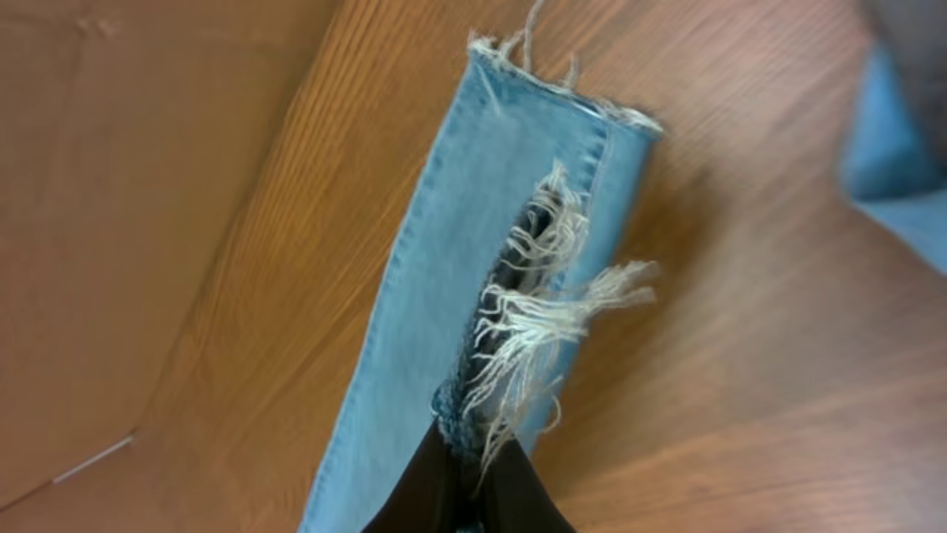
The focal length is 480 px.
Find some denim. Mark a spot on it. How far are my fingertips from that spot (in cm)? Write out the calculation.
Where the fingertips would meet: pixel (468, 440), depth ≈ 9.5 cm
Denim: pixel (892, 176), depth ≈ 19.1 cm
Ahead = object depth - fingertip depth = 19.1 - 9.5 = 9.6 cm
Right of the fingertips ≈ 17.0 cm
Down from the fingertips ≈ -7.0 cm
Distance = √(ahead² + right² + down²) = √(9.6² + 17.0² + (-7.0)²) = 20.7 cm
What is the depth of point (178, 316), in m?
0.614
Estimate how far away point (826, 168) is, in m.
0.210
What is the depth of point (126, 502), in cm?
88.8
